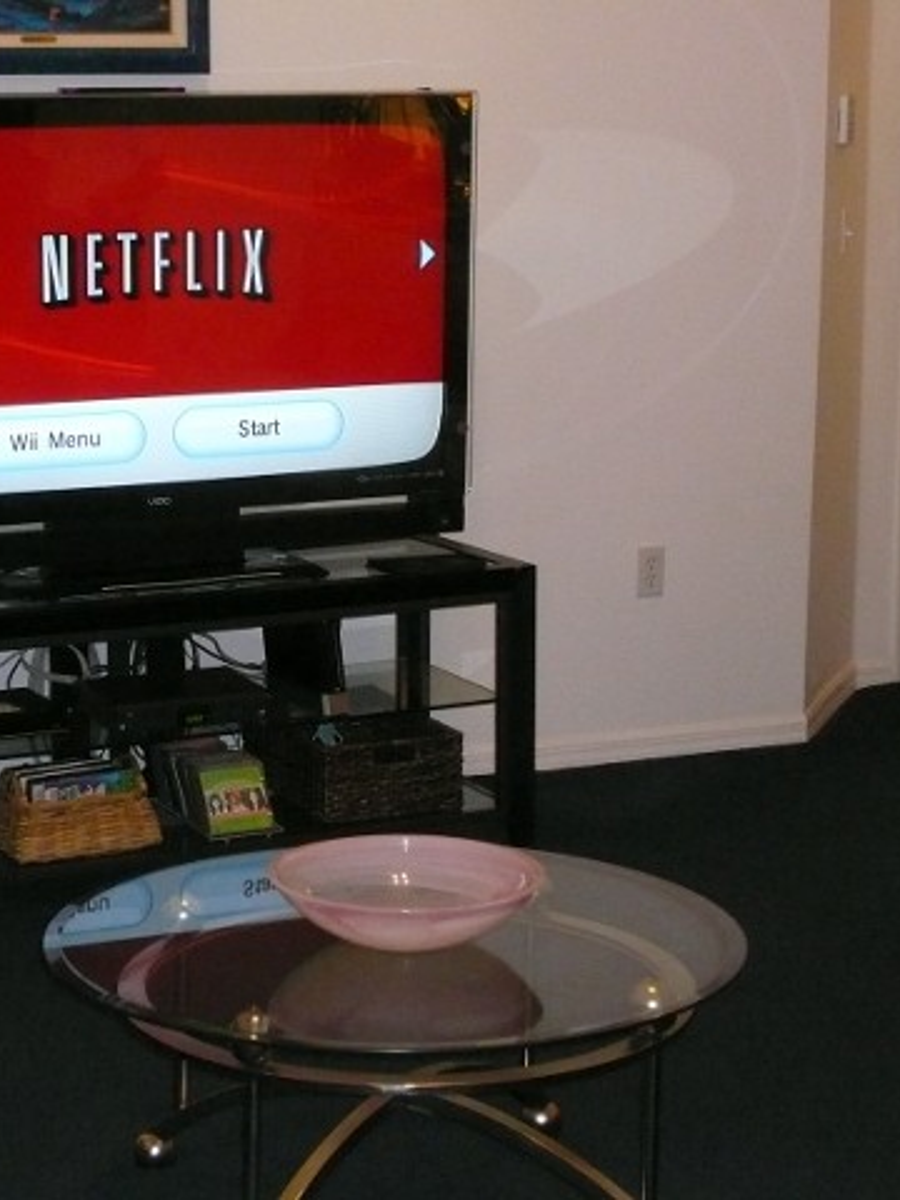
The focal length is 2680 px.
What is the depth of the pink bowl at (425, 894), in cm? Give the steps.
Opposite edges: (271, 882), (546, 882)
Actual size ≈ 36.2 cm
Apparent size = 546 - 271 = 275 px
Depth = focal length * actual size / apparent size = 2680 * 36.2 / 275 = 352.8 cm
